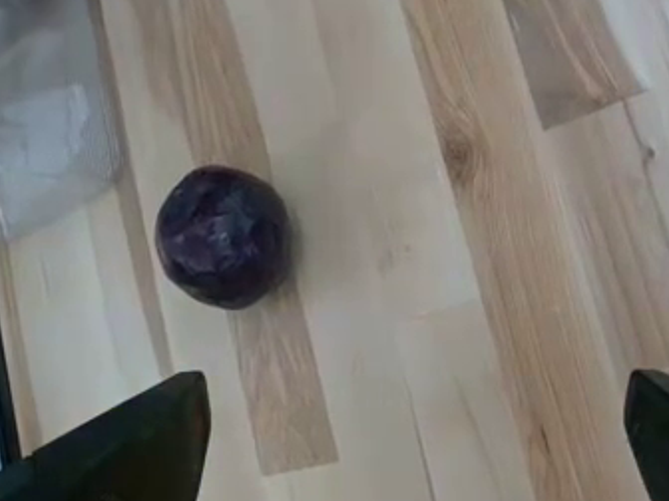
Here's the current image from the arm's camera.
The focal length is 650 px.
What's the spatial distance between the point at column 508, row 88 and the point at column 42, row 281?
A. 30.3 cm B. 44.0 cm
A.
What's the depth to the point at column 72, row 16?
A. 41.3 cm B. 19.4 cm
A.
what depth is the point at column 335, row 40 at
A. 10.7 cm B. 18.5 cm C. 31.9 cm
C.
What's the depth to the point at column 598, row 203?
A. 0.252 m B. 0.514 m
A.
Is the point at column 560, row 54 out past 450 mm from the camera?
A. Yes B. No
B.
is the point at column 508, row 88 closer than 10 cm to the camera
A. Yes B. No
B.
